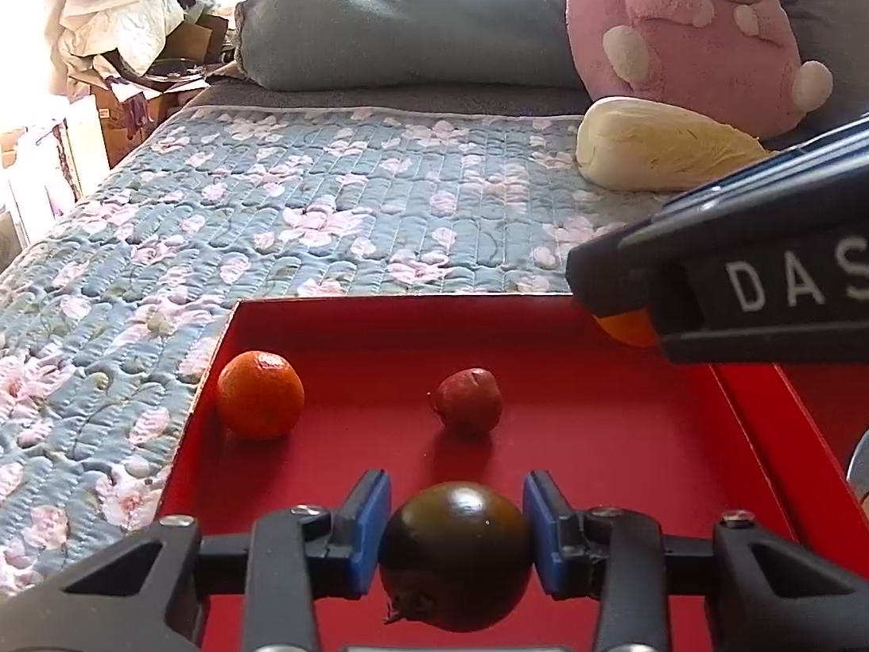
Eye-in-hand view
Side to side, the width of the small red fruit is about 3.0 cm.
Between the round dark green-brown tomato and the dimpled orange mandarin, the lens is nearest to the round dark green-brown tomato.
Measured from the camera, the small red fruit is 26.7 cm away.
In this image, the depth of the shallow red cardboard tray is roughly 28.2 cm.
